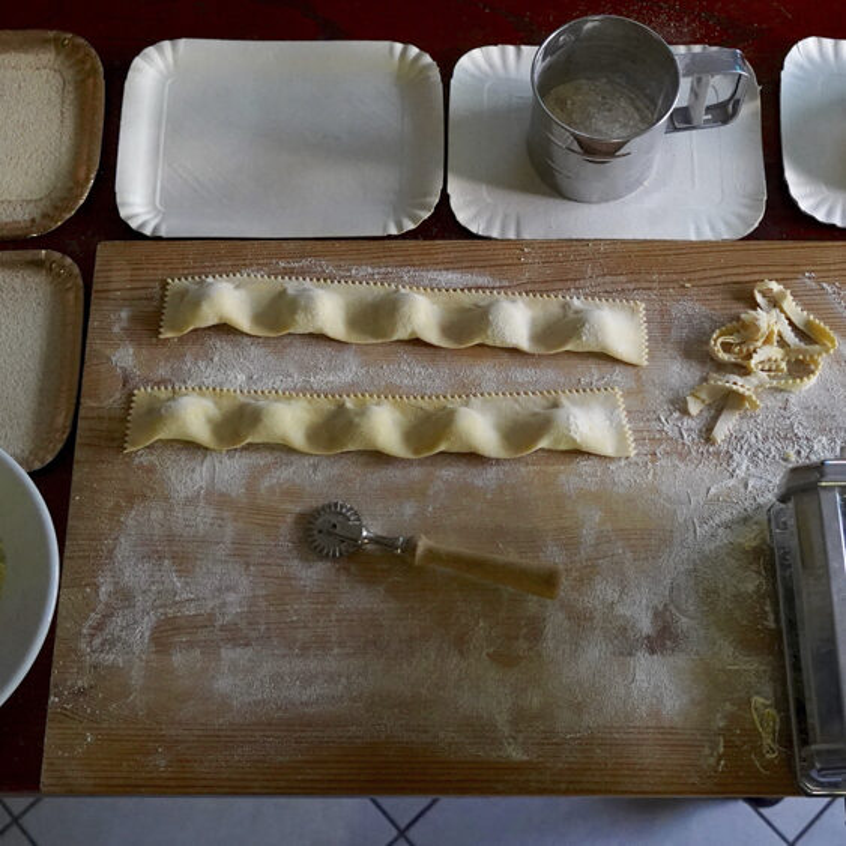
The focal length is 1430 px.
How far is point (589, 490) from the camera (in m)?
0.910
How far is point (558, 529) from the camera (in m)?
0.902
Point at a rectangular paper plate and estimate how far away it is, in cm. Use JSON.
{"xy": [278, 138], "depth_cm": 100.7}
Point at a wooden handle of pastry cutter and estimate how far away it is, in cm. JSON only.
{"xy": [490, 568], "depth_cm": 86.4}
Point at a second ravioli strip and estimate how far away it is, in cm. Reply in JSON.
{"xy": [407, 314], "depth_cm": 93.1}
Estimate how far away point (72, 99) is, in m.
1.014
